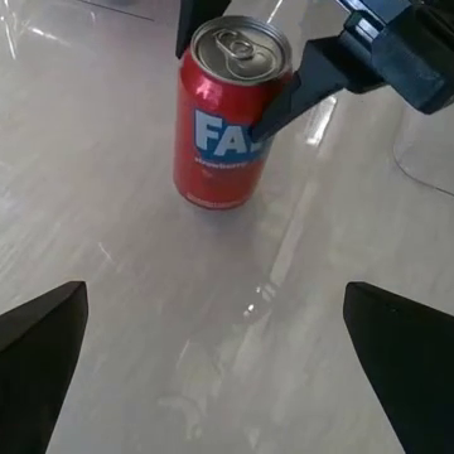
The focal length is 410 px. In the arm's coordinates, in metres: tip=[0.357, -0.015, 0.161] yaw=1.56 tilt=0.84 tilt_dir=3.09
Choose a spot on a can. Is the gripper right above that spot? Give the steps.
Can: at (236, 58)
Spot straight below the gripper: (189, 386)
Gap right in the picture: about 0.018 m
Gap up in the picture: about 0.144 m
Picture right, in the arm's axes = (cos(yaw), sin(yaw)) = (cos(1.56), sin(1.56)) = (0.011, 1.000)
Picture up, in the arm's axes = (-sin(yaw), cos(yaw)) = (-1.000, 0.011)
Move = gap right * picture right + gap up * picture up = 0.018 * (0.011, 1.000) + 0.144 * (-1.000, 0.011) = (-0.144, 0.020) m
Target = tip + move = (0.357, -0.015) + (-0.144, 0.020) = (0.213, 0.005) m
Length of the move = sqrt((-0.144)^2 + 0.020^2) = 0.145 m
Lined up (within 0.02 m)? 0.145 >= 0.02, so no
